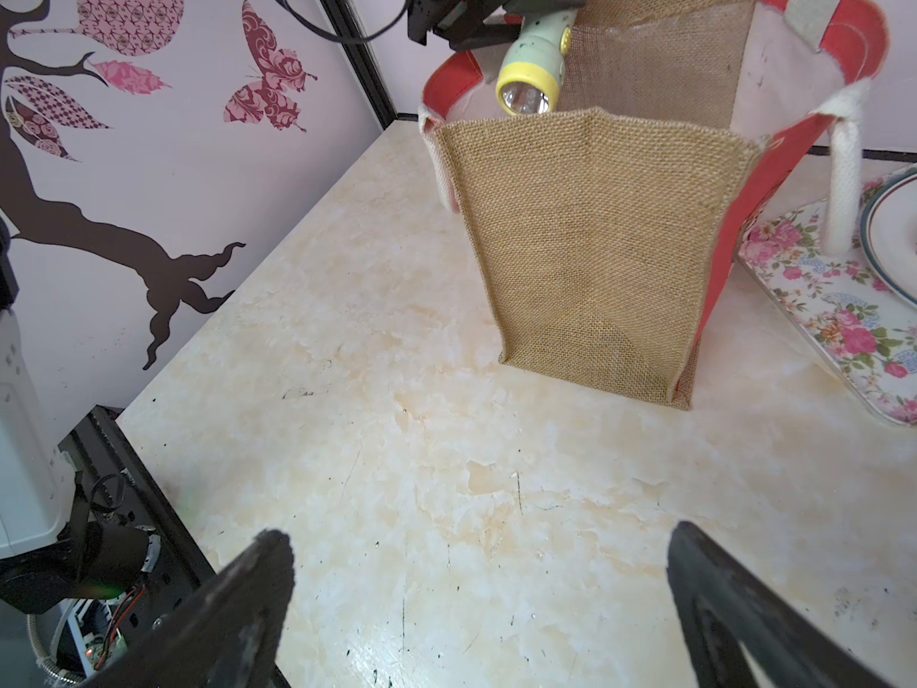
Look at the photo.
Report the distance the pale green flashlight seen at column 530, row 70 lies ahead of the fingertips along the gripper's heading. [millimetres] -> In the gripper's forward direction, the gap from the tips to the pale green flashlight seen at column 530, row 70 measures 250 millimeters.
Which way and how far, horizontally and vertically, to line the fingers up with the pale green flashlight seen at column 530, row 70, in millimetres? -> For a straight-on approach to the pale green flashlight seen at column 530, row 70, shift the end effector 33 millimeters to the right and 118 millimeters up.
